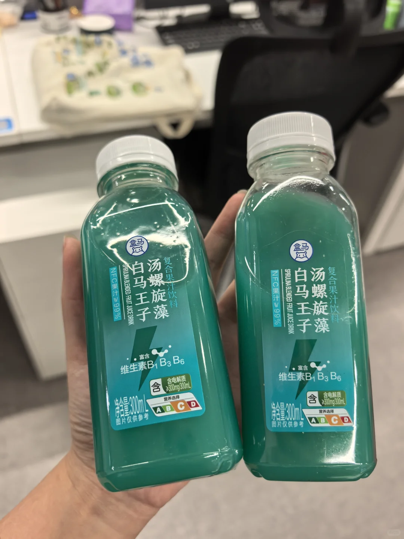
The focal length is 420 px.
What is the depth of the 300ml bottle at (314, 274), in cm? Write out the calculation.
Opposite edges: (293, 111), (309, 480)
True size ~ 17.2 cm
Size in pixels = sqrt((309 - 293)**2 + (480 - 111)**2) = 369 px
Depth = focal length * true size / size in pixels = 420 * 17.2 / 369 = 19.6 cm
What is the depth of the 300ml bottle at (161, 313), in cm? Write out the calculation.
Opposite edges: (114, 139), (170, 483)
True size ~ 16.1 cm
Size in pixels = sqrt((170 - 114)**2 + (483 - 139)**2) = 349 px
Depth = focal length * true size / size in pixels = 420 * 16.1 / 349 = 19.4 cm
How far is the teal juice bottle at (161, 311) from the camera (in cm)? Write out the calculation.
Opposite edges: (121, 137), (175, 481)
True size ~ 16.1 cm
Size in pixels = sqrt((175 - 121)**2 + (481 - 137)**2) = 348 px
Depth = focal length * true size / size in pixels = 420 * 16.1 / 348 = 19.4 cm
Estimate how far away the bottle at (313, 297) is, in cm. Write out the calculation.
Opposite edges: (293, 111), (311, 480)
True size ~ 17.2 cm
Size in pixels = sqrt((311 - 293)**2 + (480 - 111)**2) = 369 px
Depth = focal length * true size / size in pixels = 420 * 17.2 / 369 = 19.6 cm
